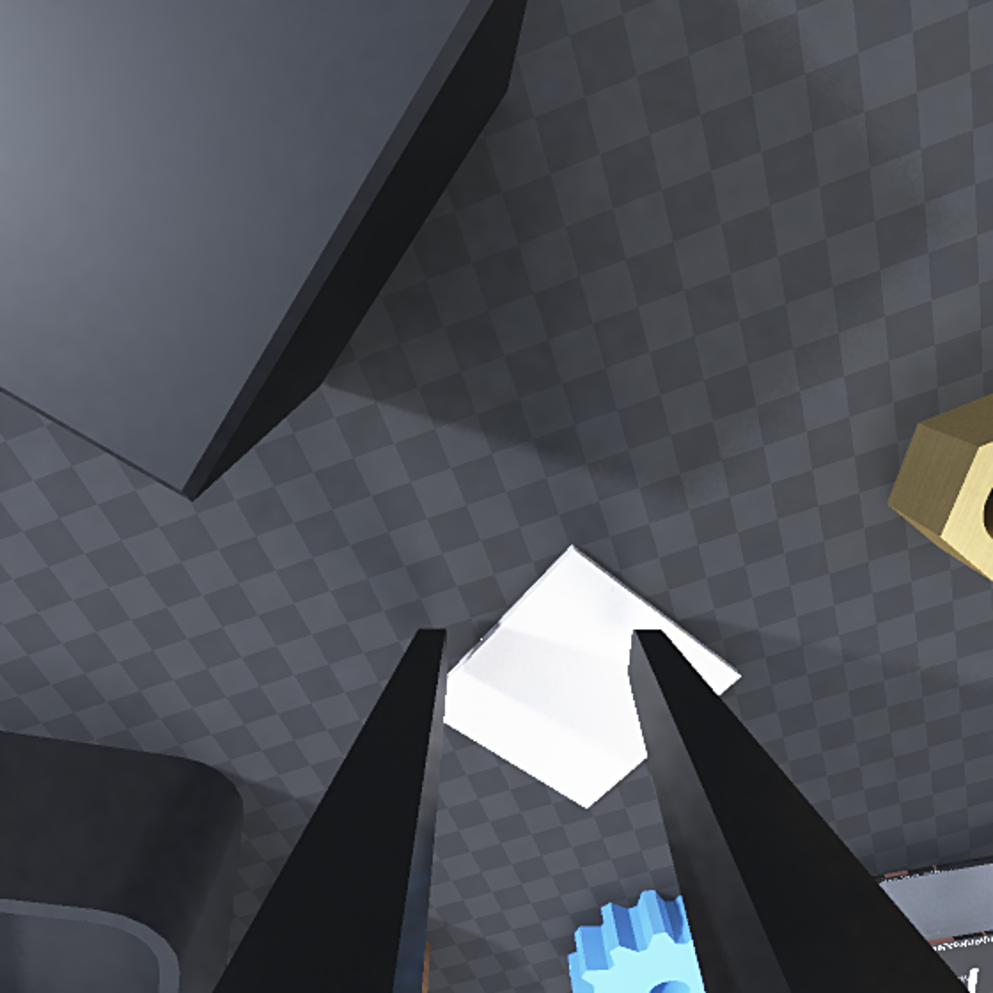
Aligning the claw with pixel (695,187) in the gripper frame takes 0.027 m right and 0.092 m up.
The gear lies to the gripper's right.
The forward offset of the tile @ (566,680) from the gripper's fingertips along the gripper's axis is 0.007 m.
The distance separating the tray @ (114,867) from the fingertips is 0.100 m.
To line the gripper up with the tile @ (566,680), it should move 0.008 m right and 0.014 m down.
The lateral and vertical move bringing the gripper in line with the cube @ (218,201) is 0.034 m left and 0.088 m up.
